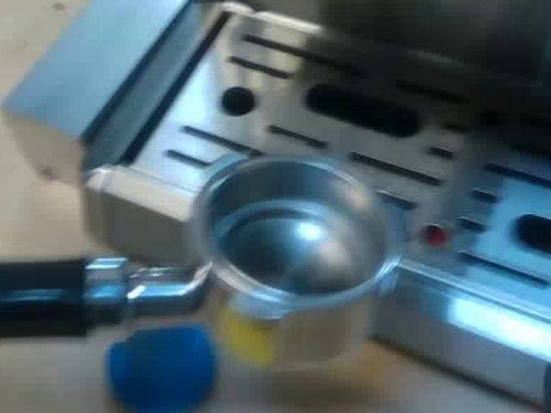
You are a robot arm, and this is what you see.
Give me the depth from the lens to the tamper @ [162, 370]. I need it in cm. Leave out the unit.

37.1

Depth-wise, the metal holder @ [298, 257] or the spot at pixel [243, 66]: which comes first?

metal holder @ [298, 257]

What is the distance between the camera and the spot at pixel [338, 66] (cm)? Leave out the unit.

42.1

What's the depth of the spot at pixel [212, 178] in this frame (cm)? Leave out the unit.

25.7

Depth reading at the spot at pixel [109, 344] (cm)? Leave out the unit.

40.5

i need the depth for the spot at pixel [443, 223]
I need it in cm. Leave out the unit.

36.3

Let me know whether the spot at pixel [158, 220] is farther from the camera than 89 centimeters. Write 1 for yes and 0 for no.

0

